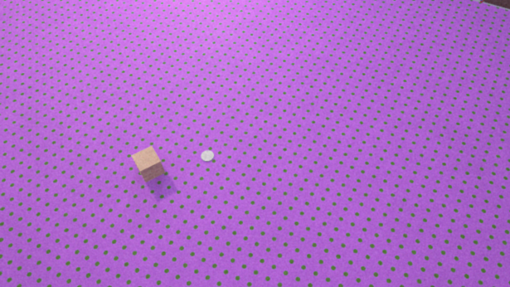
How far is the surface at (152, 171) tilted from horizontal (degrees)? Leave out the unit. 89
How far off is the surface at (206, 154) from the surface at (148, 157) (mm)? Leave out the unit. 111
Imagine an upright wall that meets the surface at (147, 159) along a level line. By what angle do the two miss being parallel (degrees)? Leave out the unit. 90
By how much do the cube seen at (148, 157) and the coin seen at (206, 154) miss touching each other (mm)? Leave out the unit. 72
